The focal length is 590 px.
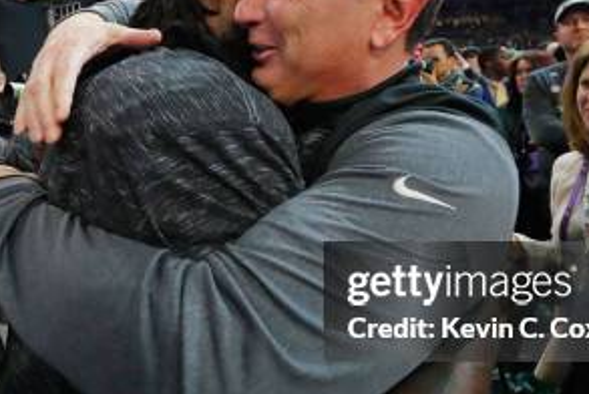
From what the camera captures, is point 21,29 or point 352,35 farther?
point 21,29

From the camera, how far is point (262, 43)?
1.06 metres

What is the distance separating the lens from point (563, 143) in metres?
3.80

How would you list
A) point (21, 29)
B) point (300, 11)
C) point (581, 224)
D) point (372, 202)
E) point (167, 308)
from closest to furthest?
point (167, 308)
point (372, 202)
point (300, 11)
point (581, 224)
point (21, 29)

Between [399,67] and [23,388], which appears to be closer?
[23,388]

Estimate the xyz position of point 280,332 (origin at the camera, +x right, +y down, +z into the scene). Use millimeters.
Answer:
(-19, 155, 693)

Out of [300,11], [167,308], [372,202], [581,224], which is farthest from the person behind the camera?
[581,224]

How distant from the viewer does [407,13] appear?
1.12 m

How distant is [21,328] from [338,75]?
70 cm

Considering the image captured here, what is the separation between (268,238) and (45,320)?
281 mm

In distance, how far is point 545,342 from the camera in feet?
8.75

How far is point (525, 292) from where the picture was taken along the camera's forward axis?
133cm

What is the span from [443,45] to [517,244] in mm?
4567

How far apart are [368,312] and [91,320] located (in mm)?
334

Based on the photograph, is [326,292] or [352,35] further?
[352,35]

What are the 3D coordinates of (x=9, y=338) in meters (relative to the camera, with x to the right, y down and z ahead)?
(-0.47, 0.23, 0.94)

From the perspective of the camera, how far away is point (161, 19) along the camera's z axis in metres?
0.98

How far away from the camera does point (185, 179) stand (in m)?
0.71

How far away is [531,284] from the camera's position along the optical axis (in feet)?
4.59

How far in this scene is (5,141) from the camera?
1.10 meters

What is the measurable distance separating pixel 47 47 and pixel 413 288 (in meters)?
0.70

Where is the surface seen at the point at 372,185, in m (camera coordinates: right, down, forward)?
(0.10, -0.02, 0.79)

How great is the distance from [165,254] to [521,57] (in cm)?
530
